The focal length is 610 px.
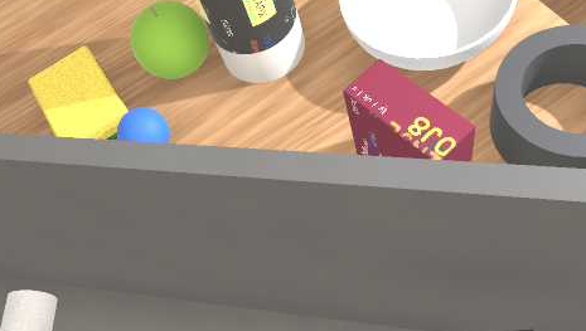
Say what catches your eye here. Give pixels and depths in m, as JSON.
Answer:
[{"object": "box", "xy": [403, 118], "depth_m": 0.389}, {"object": "ball", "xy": [144, 126], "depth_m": 0.494}]

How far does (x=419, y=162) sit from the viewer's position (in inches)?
8.91

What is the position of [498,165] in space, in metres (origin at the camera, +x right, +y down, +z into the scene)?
(0.075, 0.000, 0.219)

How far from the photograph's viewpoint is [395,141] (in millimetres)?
399

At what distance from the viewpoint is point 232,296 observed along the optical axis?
41.7 cm

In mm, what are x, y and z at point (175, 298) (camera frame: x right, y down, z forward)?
(-88, 101, 455)

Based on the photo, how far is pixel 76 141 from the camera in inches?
10.42

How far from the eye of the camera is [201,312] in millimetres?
446

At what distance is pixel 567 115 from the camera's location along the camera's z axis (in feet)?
1.53

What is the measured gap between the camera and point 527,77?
1.492 ft

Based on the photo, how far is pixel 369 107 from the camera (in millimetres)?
398
